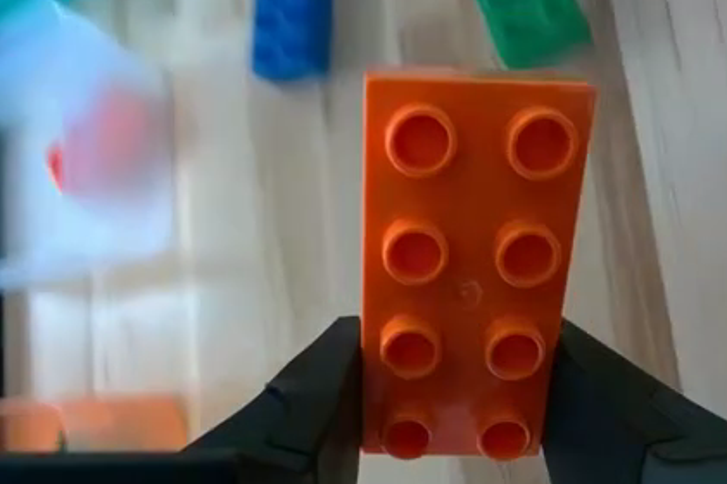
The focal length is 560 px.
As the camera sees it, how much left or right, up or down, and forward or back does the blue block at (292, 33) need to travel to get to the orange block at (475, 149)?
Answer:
right 2 inches, down 3 inches, back 7 inches
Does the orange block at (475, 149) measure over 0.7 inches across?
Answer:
yes
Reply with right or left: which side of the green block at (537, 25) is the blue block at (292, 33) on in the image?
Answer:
left
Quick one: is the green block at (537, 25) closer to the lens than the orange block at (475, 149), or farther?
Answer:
farther
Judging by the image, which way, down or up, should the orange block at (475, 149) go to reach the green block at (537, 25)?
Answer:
up
